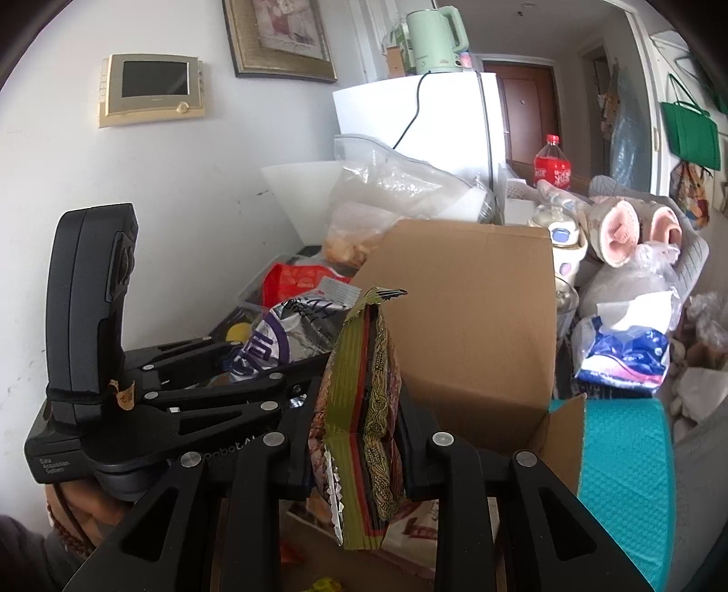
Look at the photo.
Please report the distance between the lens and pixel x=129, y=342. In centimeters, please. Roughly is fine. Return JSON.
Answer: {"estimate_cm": 36}
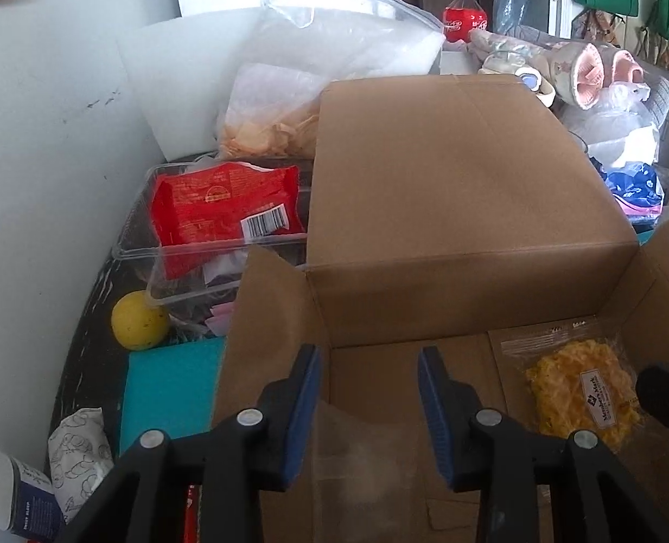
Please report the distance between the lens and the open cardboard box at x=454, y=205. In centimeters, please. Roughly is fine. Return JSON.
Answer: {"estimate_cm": 19}
